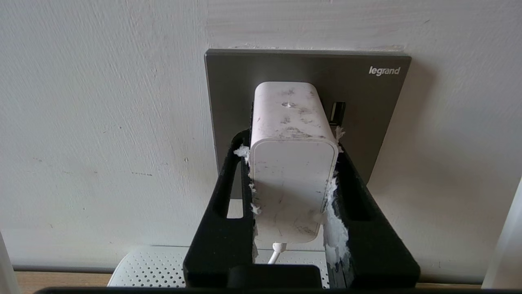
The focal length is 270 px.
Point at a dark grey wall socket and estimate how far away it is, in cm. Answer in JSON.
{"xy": [356, 79], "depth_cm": 11.5}
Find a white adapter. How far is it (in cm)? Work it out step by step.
Location: (292, 159)
Opposite edges: (248, 158), (334, 166)
Span in the image = √((334 - 248)² + (166 - 158)²) = 86 px
Actual span ≈ 3.0 cm
Depth = focal length · actual span / span in the image = 270 · 3.0 / 86 = 9.4 cm
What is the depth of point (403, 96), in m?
0.13
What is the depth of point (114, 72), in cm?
12.3
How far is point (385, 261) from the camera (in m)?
0.07
